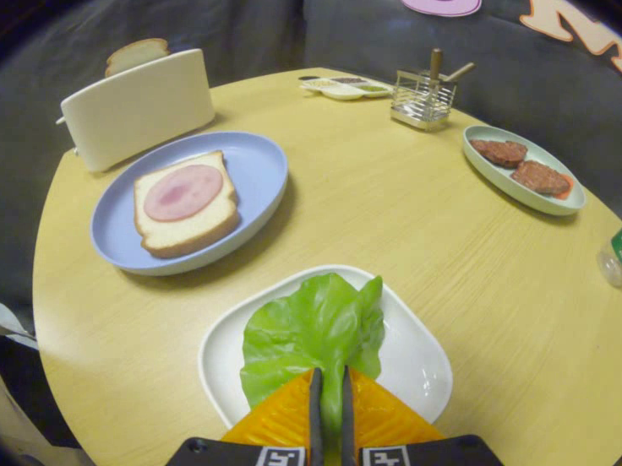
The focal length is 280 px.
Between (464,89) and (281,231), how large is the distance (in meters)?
0.631

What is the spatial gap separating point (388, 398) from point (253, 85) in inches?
30.14

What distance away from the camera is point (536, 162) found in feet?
0.999

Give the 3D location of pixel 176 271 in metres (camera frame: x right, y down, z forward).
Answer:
(-0.106, 0.031, 0.196)

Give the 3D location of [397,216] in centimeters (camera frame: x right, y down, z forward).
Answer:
(8.4, -2.0, 26.2)

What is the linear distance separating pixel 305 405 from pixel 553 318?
9.08 inches

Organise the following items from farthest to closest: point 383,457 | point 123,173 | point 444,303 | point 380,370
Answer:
1. point 123,173
2. point 444,303
3. point 380,370
4. point 383,457

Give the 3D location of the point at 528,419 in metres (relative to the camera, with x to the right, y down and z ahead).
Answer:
(0.161, 0.154, 0.109)

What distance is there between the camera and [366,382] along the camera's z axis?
0.113m

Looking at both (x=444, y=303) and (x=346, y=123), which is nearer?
(x=444, y=303)

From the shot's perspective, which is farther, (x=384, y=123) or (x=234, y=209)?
(x=384, y=123)

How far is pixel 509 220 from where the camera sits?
0.823 feet

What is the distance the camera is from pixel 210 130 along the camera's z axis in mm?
418

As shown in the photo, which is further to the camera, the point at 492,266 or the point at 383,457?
the point at 492,266

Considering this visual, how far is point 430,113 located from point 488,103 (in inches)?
12.17

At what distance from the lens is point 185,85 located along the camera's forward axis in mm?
318

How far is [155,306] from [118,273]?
2.80 inches

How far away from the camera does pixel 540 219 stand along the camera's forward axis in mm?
251

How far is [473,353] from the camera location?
160 millimetres

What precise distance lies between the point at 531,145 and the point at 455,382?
1.504 ft

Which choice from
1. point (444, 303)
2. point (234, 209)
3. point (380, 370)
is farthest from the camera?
point (234, 209)

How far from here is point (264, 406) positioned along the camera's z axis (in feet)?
0.308

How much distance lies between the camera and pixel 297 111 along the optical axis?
0.459 metres
